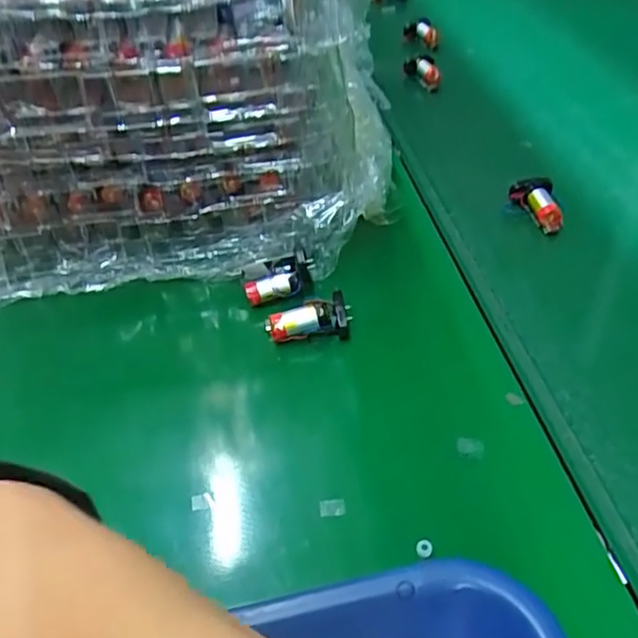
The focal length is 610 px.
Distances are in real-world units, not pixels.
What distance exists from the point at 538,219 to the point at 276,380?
0.278 m

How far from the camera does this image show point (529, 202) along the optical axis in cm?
46.9

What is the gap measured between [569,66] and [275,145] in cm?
52.8

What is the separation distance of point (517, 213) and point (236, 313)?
0.763 feet

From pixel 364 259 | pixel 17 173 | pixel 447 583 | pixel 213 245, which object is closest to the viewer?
pixel 447 583

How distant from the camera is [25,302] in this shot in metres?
0.418

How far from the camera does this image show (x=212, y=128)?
0.353 meters

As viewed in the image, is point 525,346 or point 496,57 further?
point 496,57

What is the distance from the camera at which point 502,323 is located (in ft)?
1.322

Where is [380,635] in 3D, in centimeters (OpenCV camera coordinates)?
(2.5, 12.9, 24.9)

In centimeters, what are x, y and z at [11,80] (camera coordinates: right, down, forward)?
(-15.6, -12.1, 31.0)

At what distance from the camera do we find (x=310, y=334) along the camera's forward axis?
384 millimetres

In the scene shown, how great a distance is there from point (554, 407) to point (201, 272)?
0.247 meters

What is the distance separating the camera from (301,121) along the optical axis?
364 millimetres

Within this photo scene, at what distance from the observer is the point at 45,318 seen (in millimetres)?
431

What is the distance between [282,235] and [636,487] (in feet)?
0.825

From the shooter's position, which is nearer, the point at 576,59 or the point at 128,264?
the point at 128,264

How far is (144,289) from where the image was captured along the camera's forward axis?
0.430 metres

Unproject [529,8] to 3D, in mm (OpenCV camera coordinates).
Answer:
(268, -396, 776)

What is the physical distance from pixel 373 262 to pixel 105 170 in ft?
0.766

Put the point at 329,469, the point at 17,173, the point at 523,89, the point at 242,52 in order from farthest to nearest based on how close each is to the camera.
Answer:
the point at 523,89, the point at 329,469, the point at 17,173, the point at 242,52

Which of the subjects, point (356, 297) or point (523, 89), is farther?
point (523, 89)

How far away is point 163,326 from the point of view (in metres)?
0.450
